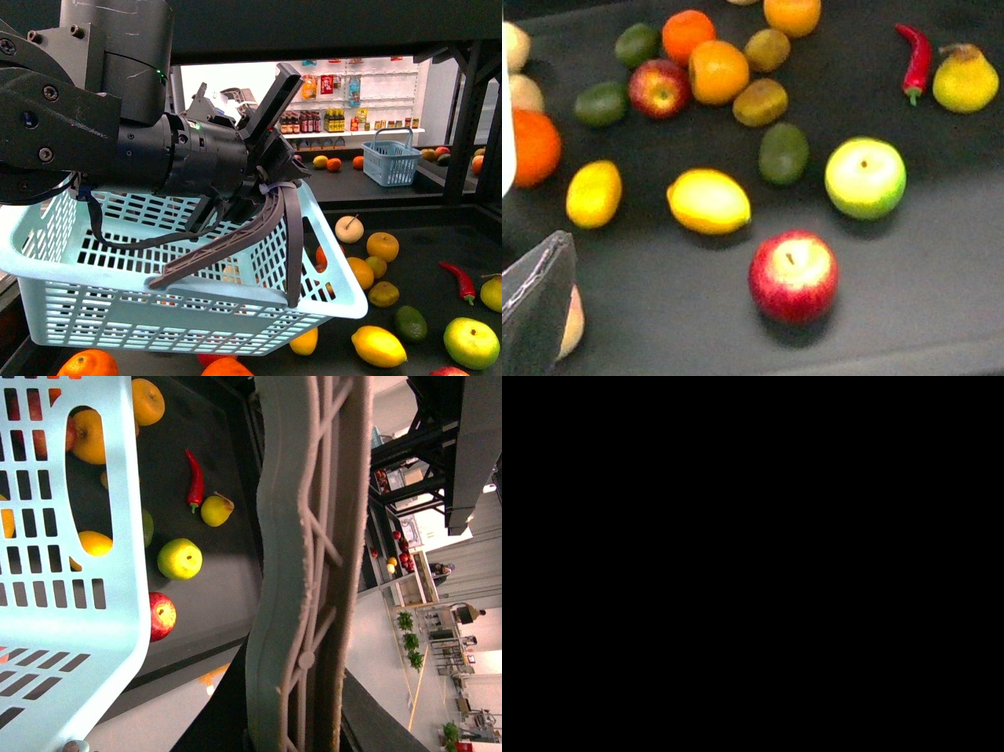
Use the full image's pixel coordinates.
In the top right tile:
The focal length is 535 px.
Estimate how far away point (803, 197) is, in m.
0.600
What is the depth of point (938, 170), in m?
0.600
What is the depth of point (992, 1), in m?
0.801
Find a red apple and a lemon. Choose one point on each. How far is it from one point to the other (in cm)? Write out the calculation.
Red apple: at (794, 274), depth: about 47.3 cm
Lemon: at (707, 202), depth: about 56.7 cm
Offset in the image plane: about 9.8 cm
Depth offset = 56.7 - 47.3 = 9.4 cm
Distance = sqrt(offset in the image plane^2 + depth offset^2) = sqrt(9.8^2 + 9.4^2) = 13.6 cm
